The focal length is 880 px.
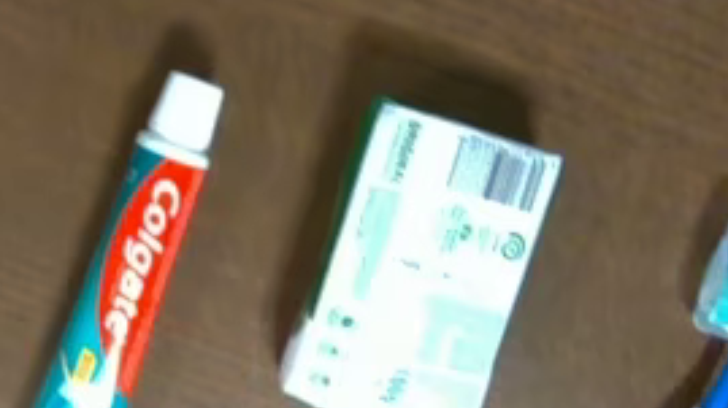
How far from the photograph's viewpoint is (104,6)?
0.26 metres

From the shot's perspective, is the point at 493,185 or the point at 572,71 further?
the point at 572,71

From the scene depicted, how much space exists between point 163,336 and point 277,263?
0.04m

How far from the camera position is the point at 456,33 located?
27.3 cm

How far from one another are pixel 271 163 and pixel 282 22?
41mm

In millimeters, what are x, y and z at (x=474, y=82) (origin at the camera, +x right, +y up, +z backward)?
(32, 36, -274)

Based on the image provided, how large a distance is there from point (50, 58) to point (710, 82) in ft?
0.65

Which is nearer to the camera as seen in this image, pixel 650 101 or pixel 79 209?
pixel 79 209

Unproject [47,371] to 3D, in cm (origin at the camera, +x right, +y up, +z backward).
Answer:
(-9.8, -5.2, -25.8)

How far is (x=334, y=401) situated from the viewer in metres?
0.24

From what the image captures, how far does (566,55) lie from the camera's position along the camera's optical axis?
0.911 feet

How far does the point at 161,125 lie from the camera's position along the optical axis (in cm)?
24.1

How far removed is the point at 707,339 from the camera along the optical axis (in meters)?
0.29

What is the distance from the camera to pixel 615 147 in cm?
28.1

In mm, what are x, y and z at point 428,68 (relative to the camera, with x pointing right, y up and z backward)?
(18, 40, -272)

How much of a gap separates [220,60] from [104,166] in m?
0.05

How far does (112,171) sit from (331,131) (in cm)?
6.7

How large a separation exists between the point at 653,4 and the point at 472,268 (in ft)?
0.33

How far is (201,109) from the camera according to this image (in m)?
0.24

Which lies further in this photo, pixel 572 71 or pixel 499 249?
pixel 572 71

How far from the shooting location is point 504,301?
0.25 meters
